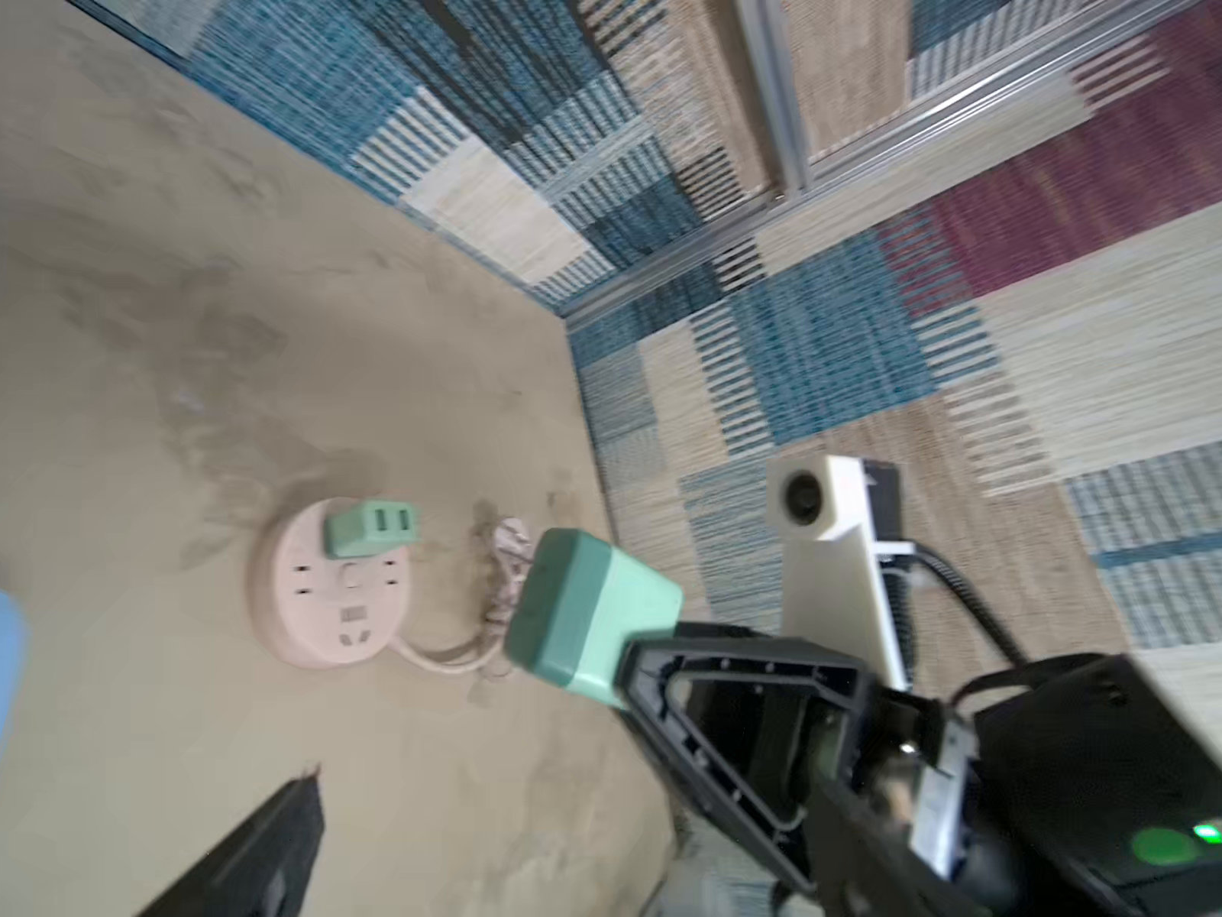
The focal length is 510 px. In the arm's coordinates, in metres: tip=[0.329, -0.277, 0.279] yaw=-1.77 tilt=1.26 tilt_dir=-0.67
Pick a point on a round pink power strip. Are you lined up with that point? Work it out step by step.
Round pink power strip: pixel (328, 609)
Going straight down, the gripper lands at: (82, 760)
Error right in the picture ≈ 0.090 m
Error up in the picture ≈ 0.079 m
Picture right, in the arm's axes = (cos(yaw), sin(yaw)) = (cos(-1.77), sin(-1.77)) = (-0.198, -0.980)
Picture up, in the arm's axes = (-sin(yaw), cos(yaw)) = (0.980, -0.198)
Move = error right · picture right + error up · picture up = 0.090 · (-0.198, -0.980) + 0.079 · (0.980, -0.198) = (0.060, -0.104) m
New position = tip + move = (0.329, -0.277) + (0.060, -0.104) = (0.389, -0.381) m
Length of the move = √(0.060² + (-0.104)²) = 0.120 m
Lined up (within 0.02 m)? 0.120 ≥ 0.02, so no
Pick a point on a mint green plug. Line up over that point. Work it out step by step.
Mint green plug: pixel (373, 526)
Going straight down, the gripper lands at: (82, 760)
Error right in the picture ≈ 0.089 m
Error up in the picture ≈ 0.123 m
Picture right, in the arm's axes = (cos(yaw), sin(yaw)) = (cos(-1.77), sin(-1.77)) = (-0.198, -0.980)
Picture up, in the arm's axes = (-sin(yaw), cos(yaw)) = (0.980, -0.198)
Move = error right · picture right + error up · picture up = 0.089 · (-0.198, -0.980) + 0.123 · (0.980, -0.198) = (0.103, -0.112) m
New position = tip + move = (0.329, -0.277) + (0.103, -0.112) = (0.432, -0.389) m
Length of the move = √(0.103² + (-0.112)²) = 0.152 m
Lined up to begin with (within 0.02 m)? 0.152 ≥ 0.02, so no
